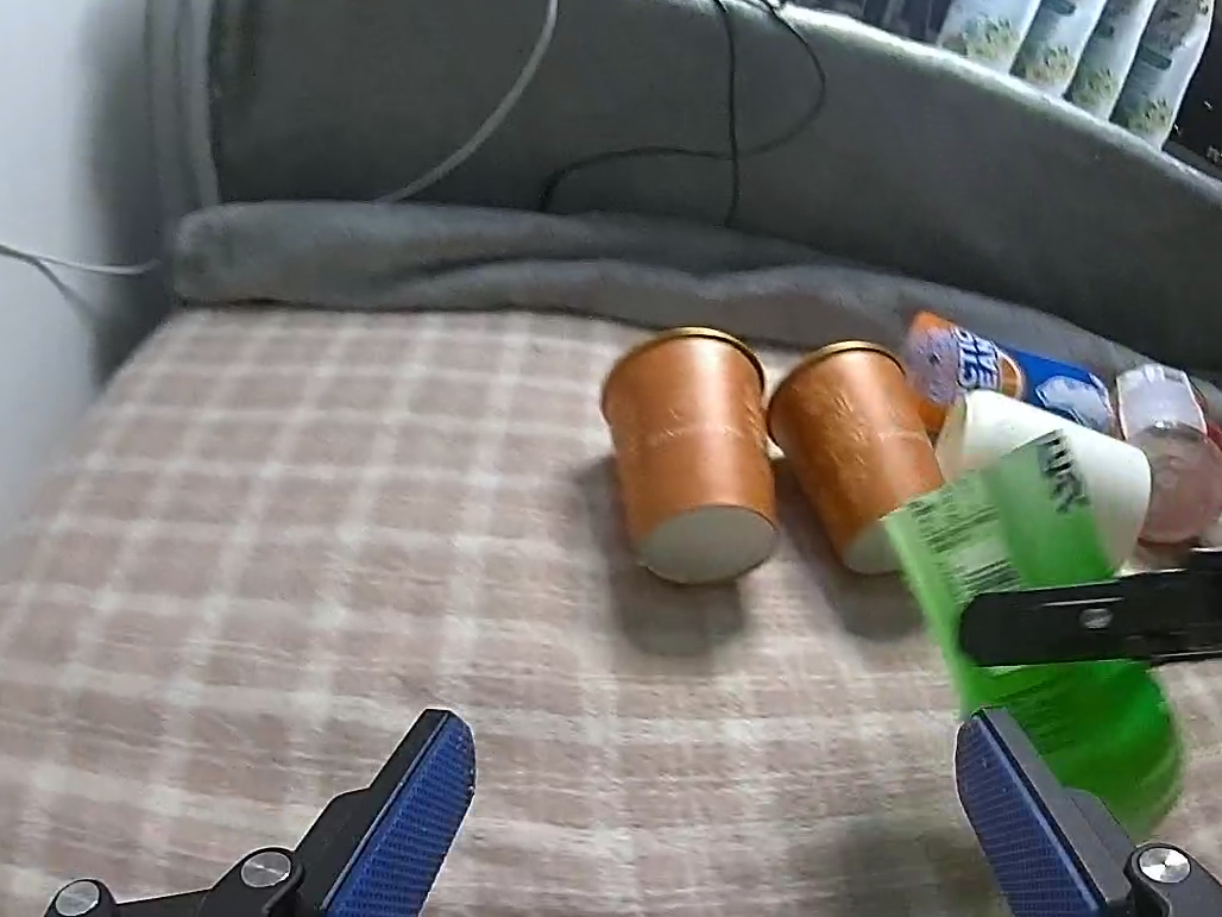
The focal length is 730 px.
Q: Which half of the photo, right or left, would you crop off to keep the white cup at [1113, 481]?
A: Left
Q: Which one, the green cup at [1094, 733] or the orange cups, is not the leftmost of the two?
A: The green cup
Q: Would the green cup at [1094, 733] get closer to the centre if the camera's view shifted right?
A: Yes
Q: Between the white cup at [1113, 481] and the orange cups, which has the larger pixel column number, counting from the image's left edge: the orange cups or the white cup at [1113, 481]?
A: The white cup
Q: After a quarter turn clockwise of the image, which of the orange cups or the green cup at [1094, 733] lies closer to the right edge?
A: The orange cups
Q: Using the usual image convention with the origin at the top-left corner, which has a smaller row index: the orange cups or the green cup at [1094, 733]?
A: The orange cups
